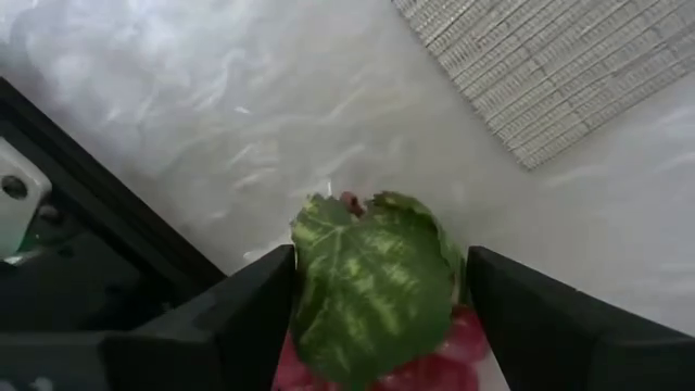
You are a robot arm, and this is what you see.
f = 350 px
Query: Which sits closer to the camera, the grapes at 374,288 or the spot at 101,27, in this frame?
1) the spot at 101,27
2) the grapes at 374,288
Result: 2
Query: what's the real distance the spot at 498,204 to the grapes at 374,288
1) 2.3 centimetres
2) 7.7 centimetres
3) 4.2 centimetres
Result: 2
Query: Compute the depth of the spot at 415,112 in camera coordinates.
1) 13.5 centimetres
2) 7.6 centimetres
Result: 1
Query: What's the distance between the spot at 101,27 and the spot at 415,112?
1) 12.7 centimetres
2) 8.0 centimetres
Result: 1
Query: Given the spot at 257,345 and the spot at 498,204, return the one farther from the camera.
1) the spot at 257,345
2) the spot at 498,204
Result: 2
